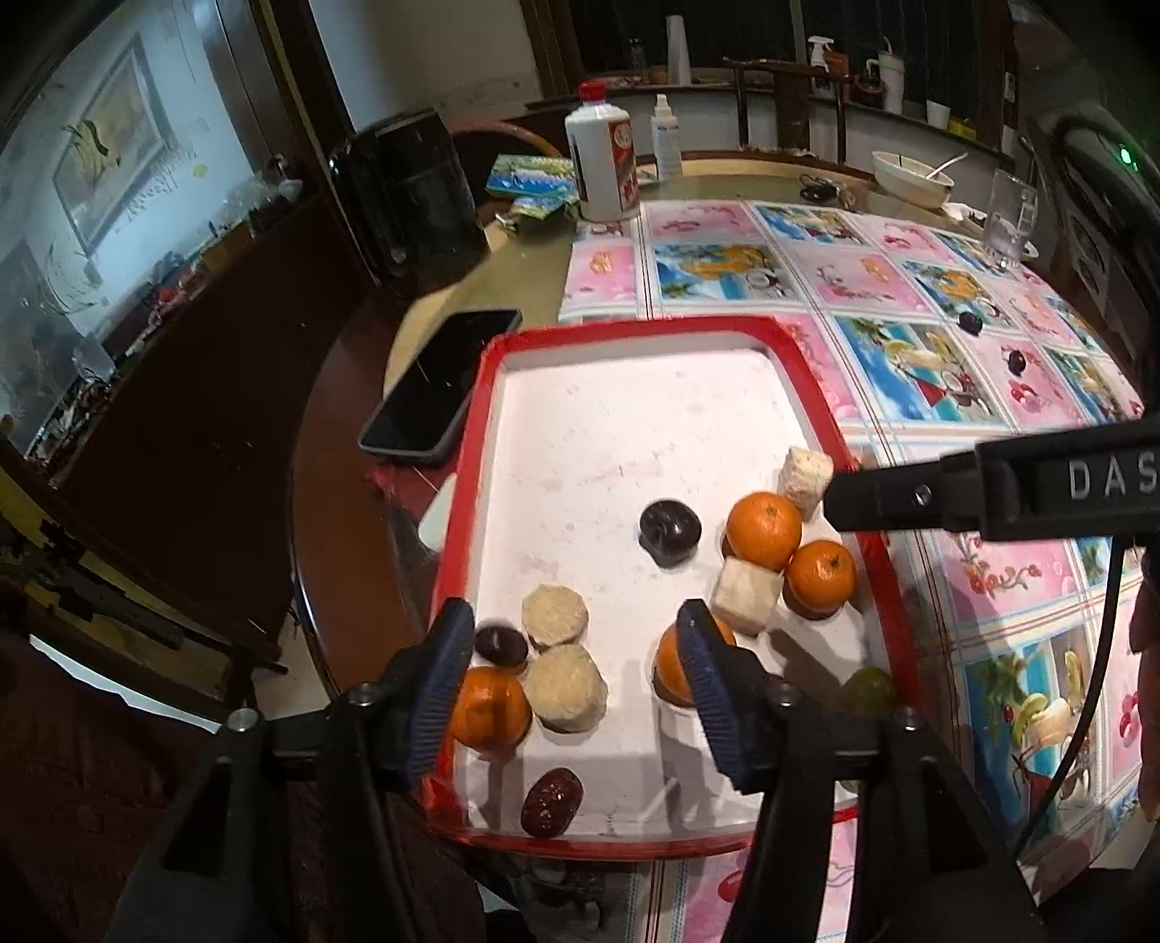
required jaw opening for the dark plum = 1.1 inches
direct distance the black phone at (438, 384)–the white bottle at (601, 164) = 13.3 inches
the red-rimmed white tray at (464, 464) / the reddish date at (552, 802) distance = 6.7 inches
